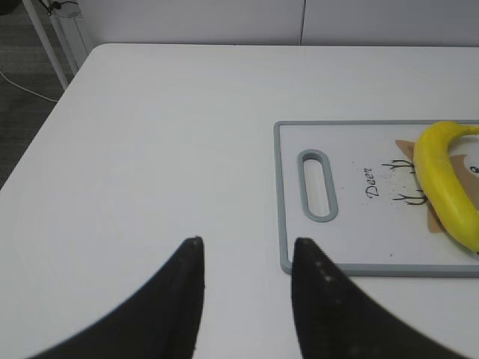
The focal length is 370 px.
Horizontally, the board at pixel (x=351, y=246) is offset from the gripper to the right.
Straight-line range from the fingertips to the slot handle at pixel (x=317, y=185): 13 in.
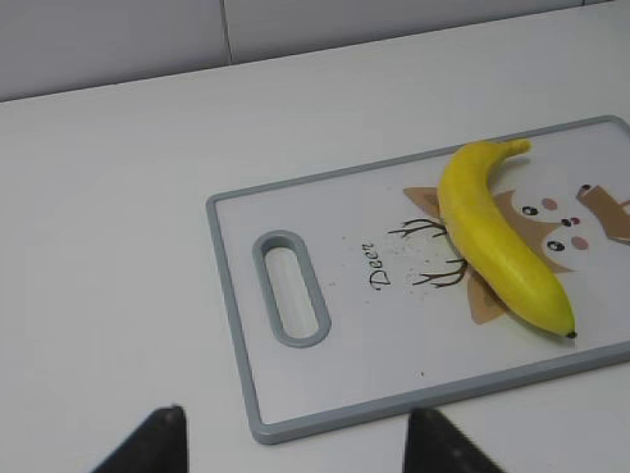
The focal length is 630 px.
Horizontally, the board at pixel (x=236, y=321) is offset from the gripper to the left.
